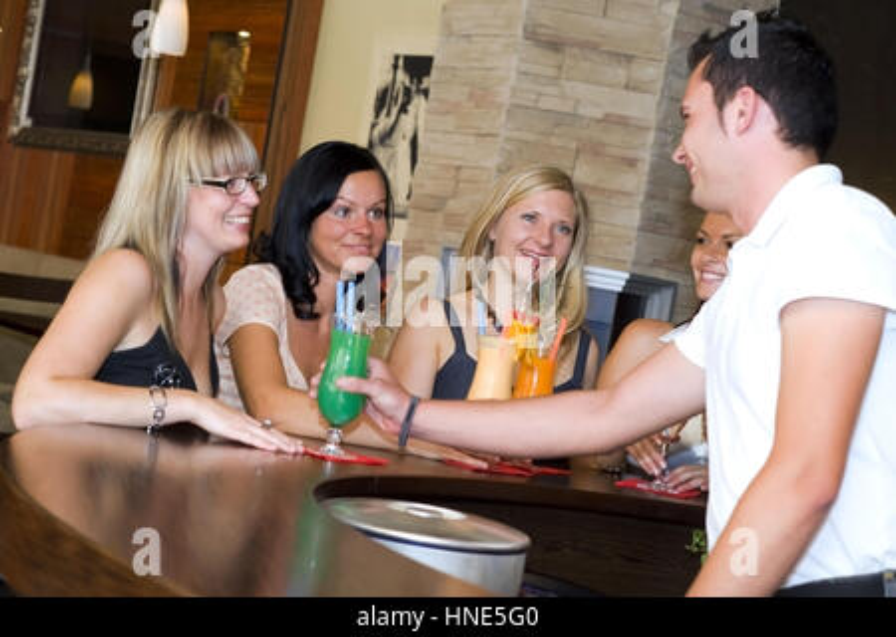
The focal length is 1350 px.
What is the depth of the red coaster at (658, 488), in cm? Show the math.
Edge pixels: (616, 481), (700, 496)
True span ≈ 17.3 cm
Span in the image = √((700 − 616)² + (496 − 481)²) = 85 px
Depth = focal length × true span ÷ span in the image = 1350 × 17.3 ÷ 85 = 274.8 cm
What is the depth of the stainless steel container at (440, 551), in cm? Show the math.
Edge pixels: (324, 500), (522, 583)
True span ≈ 26.5 cm
Span in the image = √((522 − 324)² + (583 − 500)²) = 215 px
Depth = focal length × true span ÷ span in the image = 1350 × 26.5 ÷ 215 = 166.4 cm
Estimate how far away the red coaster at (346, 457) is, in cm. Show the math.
Edge pixels: (304, 453), (387, 461)
True span ≈ 14.7 cm
Span in the image = √((387 − 304)² + (461 − 453)²) = 83 px
Depth = focal length × true span ÷ span in the image = 1350 × 14.7 ÷ 83 = 239.1 cm
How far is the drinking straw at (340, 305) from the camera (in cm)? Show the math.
Edge pixels: (341, 279), (339, 326)
True span ≈ 8.2 cm
Span in the image = √((341 − 339)² + (326 − 279)²) = 47 px
Depth = focal length × true span ÷ span in the image = 1350 × 8.2 ÷ 47 = 235.5 cm
